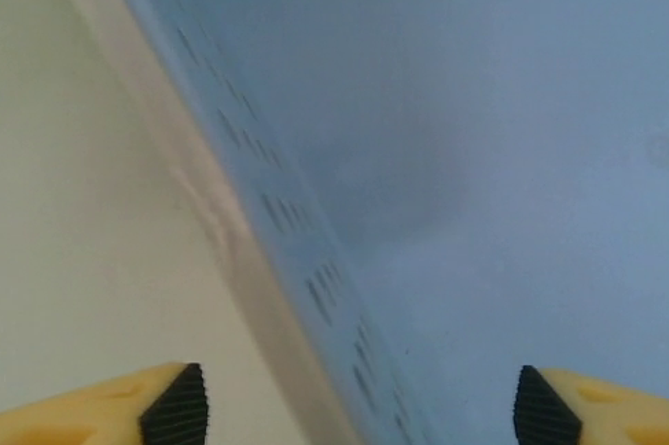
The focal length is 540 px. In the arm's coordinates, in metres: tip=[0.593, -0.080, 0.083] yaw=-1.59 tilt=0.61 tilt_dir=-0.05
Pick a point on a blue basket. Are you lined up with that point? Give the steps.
Blue basket: at (536, 55)
Where the gripper would land if lowered straight down: (357, 346)
Offset right in the image ~ 0.052 m
Offset up in the image ~ 0.083 m
Image right, in the arm's axes = (cos(yaw), sin(yaw)) = (cos(-1.59), sin(-1.59)) = (-0.019, -1.000)
Image up, in the arm's axes = (-sin(yaw), cos(yaw)) = (1.000, -0.019)
Move = offset right * image right + offset up * image up = 0.052 * (-0.019, -1.000) + 0.083 * (1.000, -0.019) = (0.082, -0.054) m
Goal = tip + move = (0.593, -0.080) + (0.082, -0.054) = (0.675, -0.134) m
Distance to move = sqrt(0.082**2 + (-0.054)**2) = 0.098 m
Lined up (within 0.02 m)? 0.098 >= 0.02, so no
